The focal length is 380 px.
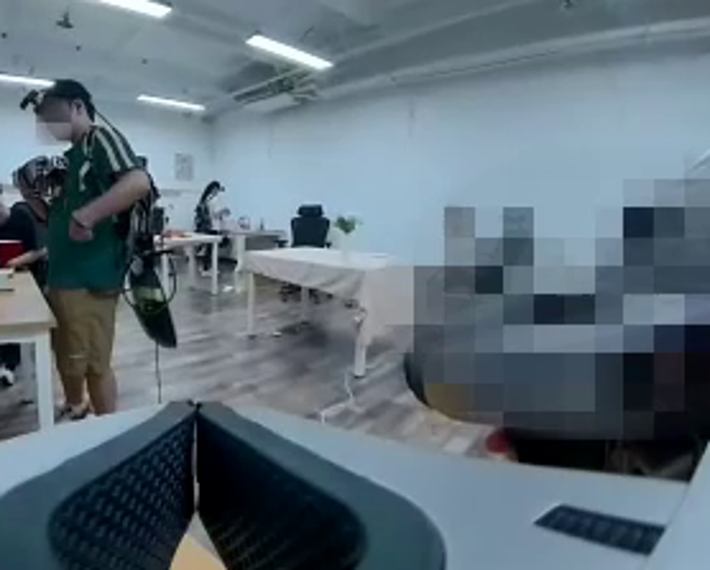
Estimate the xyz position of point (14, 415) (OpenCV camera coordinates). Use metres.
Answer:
(-1.679, 0.796, 1.480)

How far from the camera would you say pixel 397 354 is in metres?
3.315

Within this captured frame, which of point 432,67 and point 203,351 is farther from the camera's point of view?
point 432,67

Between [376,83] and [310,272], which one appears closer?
[310,272]

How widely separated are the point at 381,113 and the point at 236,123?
9.648 feet

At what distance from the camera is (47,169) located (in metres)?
1.106

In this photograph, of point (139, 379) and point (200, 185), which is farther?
point (200, 185)

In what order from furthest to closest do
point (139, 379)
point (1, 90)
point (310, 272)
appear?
point (1, 90) > point (310, 272) > point (139, 379)

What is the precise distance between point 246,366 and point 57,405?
4.393 ft

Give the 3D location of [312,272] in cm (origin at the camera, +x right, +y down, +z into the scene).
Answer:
(-29.8, -9.0, 286.5)

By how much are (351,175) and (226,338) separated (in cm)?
333.7

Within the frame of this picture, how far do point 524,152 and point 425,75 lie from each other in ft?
4.997

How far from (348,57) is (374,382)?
12.917ft

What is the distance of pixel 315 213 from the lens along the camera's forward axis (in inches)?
202.80

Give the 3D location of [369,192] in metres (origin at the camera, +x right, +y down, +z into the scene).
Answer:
(0.232, -1.278, 5.544)

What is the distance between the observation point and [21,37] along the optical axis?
9.773ft

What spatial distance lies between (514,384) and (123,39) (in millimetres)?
5700

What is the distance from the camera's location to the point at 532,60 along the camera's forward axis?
429.4cm

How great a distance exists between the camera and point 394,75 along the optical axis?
469.2 centimetres

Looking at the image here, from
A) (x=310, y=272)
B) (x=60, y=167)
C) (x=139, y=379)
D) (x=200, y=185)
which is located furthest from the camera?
(x=200, y=185)

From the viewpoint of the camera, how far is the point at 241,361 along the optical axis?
9.331 ft

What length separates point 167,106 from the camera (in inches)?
217.84

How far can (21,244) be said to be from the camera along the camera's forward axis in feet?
6.371
